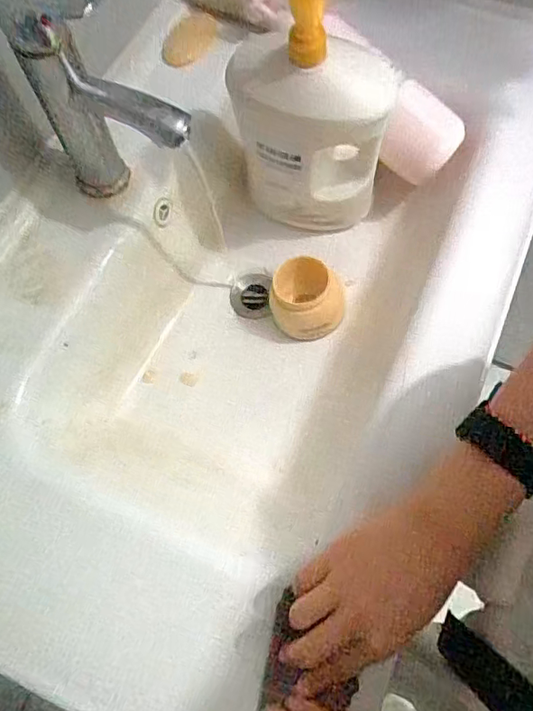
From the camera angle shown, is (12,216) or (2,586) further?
(12,216)

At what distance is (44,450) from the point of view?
455 mm

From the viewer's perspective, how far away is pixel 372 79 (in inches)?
18.47

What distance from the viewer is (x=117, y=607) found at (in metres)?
0.40

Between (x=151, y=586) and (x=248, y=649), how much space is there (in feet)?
0.27

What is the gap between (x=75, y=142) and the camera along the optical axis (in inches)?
18.49

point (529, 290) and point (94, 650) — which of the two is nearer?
point (94, 650)

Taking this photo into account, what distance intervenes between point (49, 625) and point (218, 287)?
1.209 ft

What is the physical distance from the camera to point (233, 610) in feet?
1.30

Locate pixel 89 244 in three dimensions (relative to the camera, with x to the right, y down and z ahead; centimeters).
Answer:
(-16.7, -10.5, 50.7)

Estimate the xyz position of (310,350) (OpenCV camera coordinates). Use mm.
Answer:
(48, -6, 579)

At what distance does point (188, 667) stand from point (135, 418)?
0.24 metres

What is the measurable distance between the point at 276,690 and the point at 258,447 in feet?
0.73

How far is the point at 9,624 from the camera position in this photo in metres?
0.40

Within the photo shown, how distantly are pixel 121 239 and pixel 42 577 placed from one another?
30.0 centimetres

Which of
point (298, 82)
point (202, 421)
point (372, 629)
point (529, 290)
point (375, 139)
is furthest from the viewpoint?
point (529, 290)

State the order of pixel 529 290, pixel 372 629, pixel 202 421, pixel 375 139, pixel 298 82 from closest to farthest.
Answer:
pixel 372 629, pixel 298 82, pixel 375 139, pixel 202 421, pixel 529 290

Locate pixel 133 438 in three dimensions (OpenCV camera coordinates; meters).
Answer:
(-0.129, 0.080, 0.528)

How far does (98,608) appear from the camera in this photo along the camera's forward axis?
401 mm

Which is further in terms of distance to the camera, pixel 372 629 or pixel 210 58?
pixel 210 58

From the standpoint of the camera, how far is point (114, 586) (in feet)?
1.34

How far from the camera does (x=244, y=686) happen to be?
377 millimetres

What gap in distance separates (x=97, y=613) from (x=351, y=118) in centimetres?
43.9
